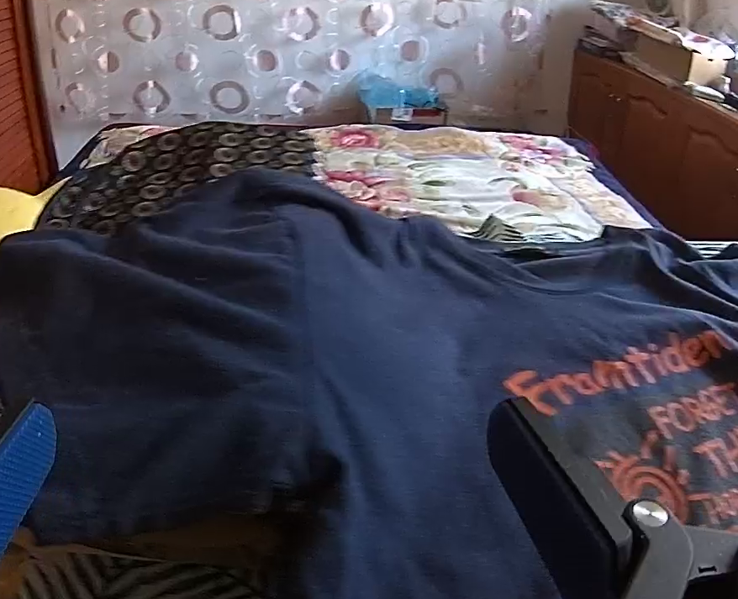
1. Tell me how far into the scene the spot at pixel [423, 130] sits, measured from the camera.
145.0 cm.
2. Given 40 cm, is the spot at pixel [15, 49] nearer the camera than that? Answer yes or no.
No.
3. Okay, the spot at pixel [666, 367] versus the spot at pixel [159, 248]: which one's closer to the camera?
The spot at pixel [159, 248].
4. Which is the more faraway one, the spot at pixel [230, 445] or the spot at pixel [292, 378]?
The spot at pixel [292, 378].
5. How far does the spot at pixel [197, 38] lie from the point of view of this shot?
174.7 cm.
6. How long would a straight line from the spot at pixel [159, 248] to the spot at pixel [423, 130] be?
131.6 cm.
